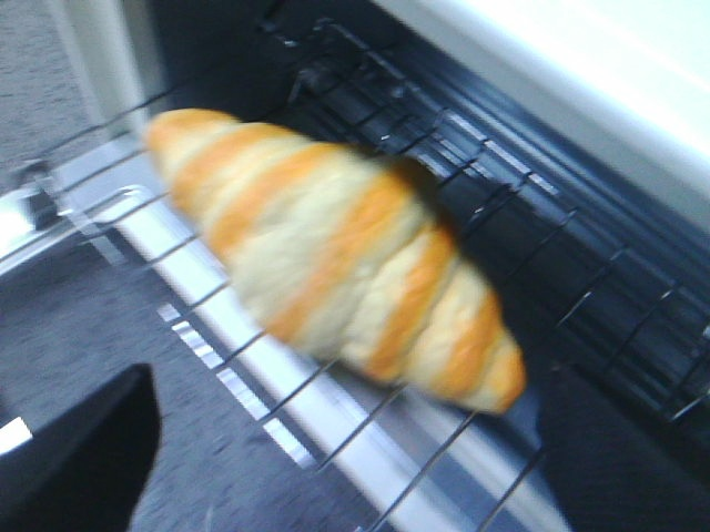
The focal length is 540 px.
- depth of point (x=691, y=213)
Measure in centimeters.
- Maybe 8.5 cm.
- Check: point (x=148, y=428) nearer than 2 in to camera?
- No.
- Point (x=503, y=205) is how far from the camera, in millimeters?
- I'd estimate 302 mm.
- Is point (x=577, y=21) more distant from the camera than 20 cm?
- No.
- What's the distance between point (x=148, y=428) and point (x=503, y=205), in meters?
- Best guess: 0.238 m.
